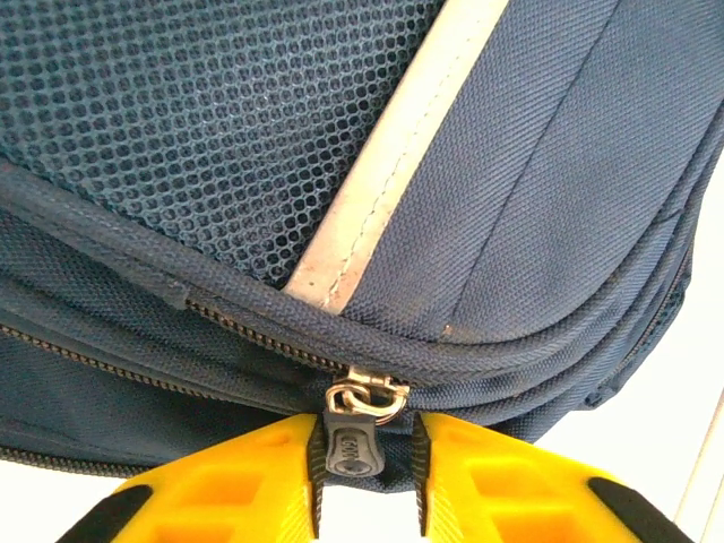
### Depth estimate for the slider at pixel column 364, row 394, please.
3 inches.

### What depth does the camera see the zipper track at pixel column 243, row 328 at?
3 inches.

### From this vantage point, how far off is the spot at column 236, row 386?
4 inches.

### Does the spot at column 529, row 98 lie beyond 6 inches of the camera? Yes or no?
No.

